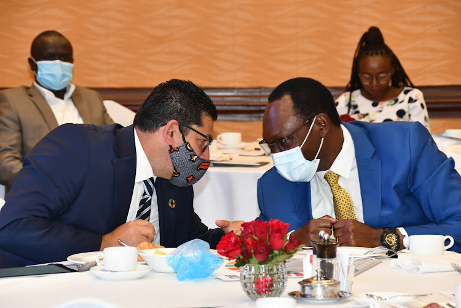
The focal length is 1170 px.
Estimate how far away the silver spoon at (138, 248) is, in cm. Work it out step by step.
Opposite edges: (117, 240), (148, 244)
Actual size parallel to the image plane: about 8.3 cm
Apparent size = sqrt((148 - 117)^2 + (244 - 240)^2) = 31 px
Depth = focal length * actual size / apparent size = 1170 * 8.3 / 31 = 313.3 cm
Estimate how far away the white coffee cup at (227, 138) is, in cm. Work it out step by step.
Opposite edges: (216, 138), (241, 138)
Actual size parallel to the image plane: about 13.4 cm
Apparent size = 241 - 216 = 25 px
Depth = focal length * actual size / apparent size = 1170 * 13.4 / 25 = 627.1 cm
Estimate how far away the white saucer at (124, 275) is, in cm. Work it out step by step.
Opposite edges: (89, 271), (151, 269)
Actual size parallel to the image plane: about 14.1 cm
Apparent size = sqrt((151 - 89)^2 + (271 - 269)^2) = 62 px
Depth = focal length * actual size / apparent size = 1170 * 14.1 / 62 = 266.1 cm
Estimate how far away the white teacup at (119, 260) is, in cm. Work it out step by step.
Opposite edges: (96, 259), (137, 259)
Actual size parallel to the image plane: about 9.6 cm
Apparent size = 137 - 96 = 41 px
Depth = focal length * actual size / apparent size = 1170 * 9.6 / 41 = 274.0 cm
